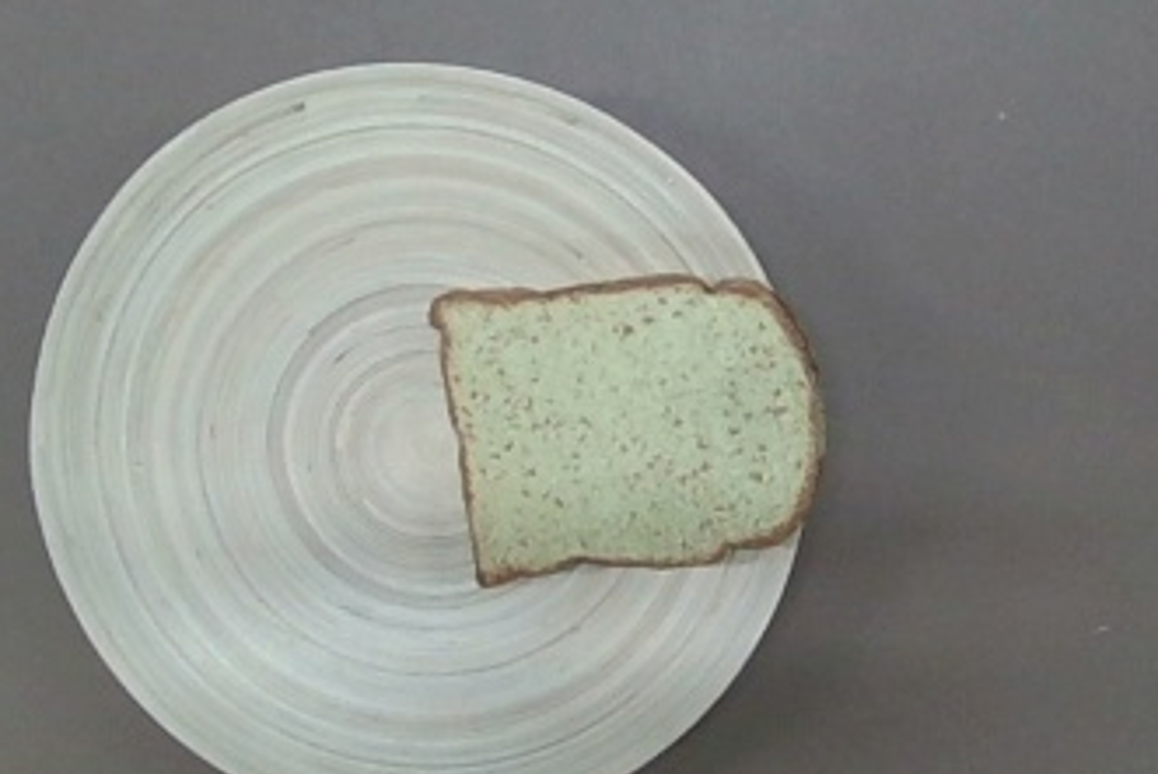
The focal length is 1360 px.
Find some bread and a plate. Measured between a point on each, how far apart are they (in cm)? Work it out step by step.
Bread: pixel (638, 415), depth ≈ 50.8 cm
Plate: pixel (246, 481), depth ≈ 55.0 cm
Gap across the image ≈ 16.0 cm
Depth gap = 55.0 - 50.8 = 4.2 cm
Total distance = sqrt(gap across the image^2 + depth gap^2) = sqrt(16.0^2 + 4.2^2) = 16.5 cm
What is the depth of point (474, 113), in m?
0.505
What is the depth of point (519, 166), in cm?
51.3
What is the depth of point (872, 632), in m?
0.560
